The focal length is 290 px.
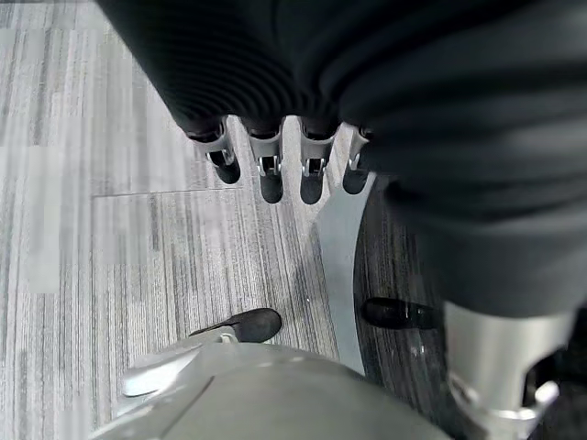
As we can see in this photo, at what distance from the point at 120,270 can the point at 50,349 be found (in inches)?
7.20

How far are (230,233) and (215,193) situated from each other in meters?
0.099

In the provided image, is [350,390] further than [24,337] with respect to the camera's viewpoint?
No

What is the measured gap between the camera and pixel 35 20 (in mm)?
677

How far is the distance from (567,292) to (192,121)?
0.115 meters

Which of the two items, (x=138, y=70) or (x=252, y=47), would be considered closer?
(x=252, y=47)

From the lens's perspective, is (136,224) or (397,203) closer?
(397,203)

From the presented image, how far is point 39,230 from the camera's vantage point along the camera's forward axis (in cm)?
57.9

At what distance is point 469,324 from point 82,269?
0.691m

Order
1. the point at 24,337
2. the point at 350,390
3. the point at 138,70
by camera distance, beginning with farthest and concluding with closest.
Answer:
the point at 138,70 → the point at 24,337 → the point at 350,390

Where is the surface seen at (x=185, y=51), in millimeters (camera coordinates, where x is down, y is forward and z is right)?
(-41, 64, -25)

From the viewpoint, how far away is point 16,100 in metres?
0.630

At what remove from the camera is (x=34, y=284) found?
55.7 centimetres

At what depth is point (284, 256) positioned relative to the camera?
2.116 ft

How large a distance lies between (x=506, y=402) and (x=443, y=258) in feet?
0.217

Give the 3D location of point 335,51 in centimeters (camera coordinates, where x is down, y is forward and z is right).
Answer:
(-3.6, 5.6, 0.7)

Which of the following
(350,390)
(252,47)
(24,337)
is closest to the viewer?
(252,47)

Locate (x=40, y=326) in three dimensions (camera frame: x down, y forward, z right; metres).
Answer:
(0.173, 0.543, -0.493)

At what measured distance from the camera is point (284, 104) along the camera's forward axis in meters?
0.082

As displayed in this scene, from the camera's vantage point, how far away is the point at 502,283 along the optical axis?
0.238 ft

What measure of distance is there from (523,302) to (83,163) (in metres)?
0.778

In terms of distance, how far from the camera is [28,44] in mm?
662

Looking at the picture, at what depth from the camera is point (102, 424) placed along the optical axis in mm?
524
